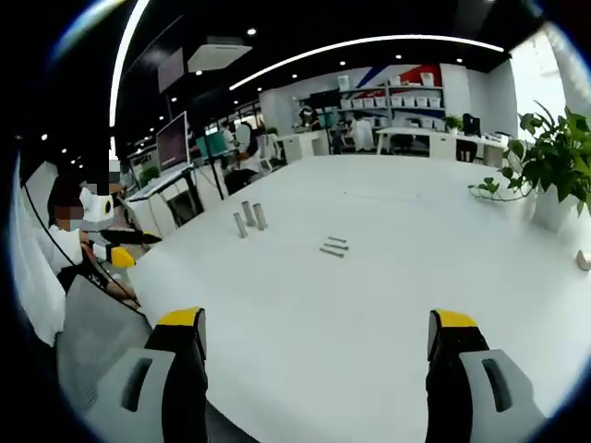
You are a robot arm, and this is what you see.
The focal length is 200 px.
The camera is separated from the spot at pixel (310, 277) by 0.306m.
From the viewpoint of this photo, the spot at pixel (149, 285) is 0.333m away.
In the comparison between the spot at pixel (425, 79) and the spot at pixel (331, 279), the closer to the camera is the spot at pixel (331, 279).
